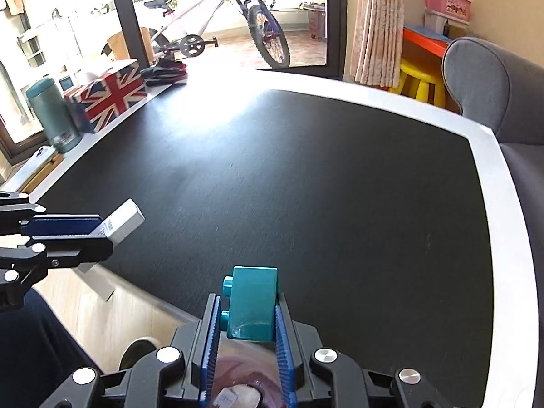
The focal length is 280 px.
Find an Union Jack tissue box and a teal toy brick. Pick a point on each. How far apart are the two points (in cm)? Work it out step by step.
Union Jack tissue box: pixel (114, 92), depth ≈ 48.0 cm
Teal toy brick: pixel (250, 289), depth ≈ 11.5 cm
Gap in the image plane ≈ 41.6 cm
Depth gap = 48.0 - 11.5 = 36.5 cm
Straight-line distance = sqrt(gap in the image plane^2 + depth gap^2) = sqrt(41.6^2 + 36.5^2) = 55.3 cm
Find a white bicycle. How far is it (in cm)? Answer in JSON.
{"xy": [272, 53], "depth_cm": 147.0}
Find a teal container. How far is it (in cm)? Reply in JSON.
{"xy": [48, 105], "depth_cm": 38.4}
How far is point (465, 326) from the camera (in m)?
0.190
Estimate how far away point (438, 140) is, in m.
0.359
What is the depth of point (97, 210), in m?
0.339
